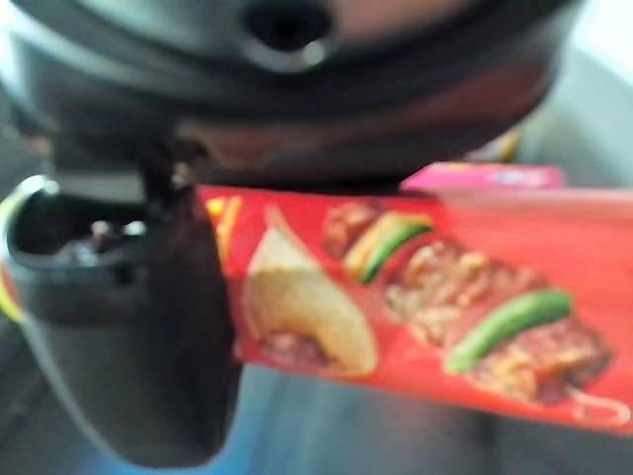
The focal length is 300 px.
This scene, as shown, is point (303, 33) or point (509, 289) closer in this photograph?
point (303, 33)

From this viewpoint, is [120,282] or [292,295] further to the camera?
[292,295]

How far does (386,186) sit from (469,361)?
45 mm

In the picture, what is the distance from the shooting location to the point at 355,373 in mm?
75

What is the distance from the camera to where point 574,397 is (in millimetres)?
66

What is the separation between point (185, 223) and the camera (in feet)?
0.197

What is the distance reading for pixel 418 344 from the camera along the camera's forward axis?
0.071m

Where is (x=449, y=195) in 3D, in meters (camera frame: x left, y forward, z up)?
(-0.031, 0.070, 0.012)

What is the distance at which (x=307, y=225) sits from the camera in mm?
72

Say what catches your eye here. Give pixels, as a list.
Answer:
- red can [415,287]

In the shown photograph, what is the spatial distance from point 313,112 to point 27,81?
0.043 m

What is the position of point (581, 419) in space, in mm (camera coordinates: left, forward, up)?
(-61, 67, -39)

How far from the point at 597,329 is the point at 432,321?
0.034m

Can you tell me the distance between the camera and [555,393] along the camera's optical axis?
0.219 feet

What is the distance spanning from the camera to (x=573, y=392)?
0.217 feet

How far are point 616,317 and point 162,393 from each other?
102 mm

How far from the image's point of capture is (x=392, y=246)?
0.069 m
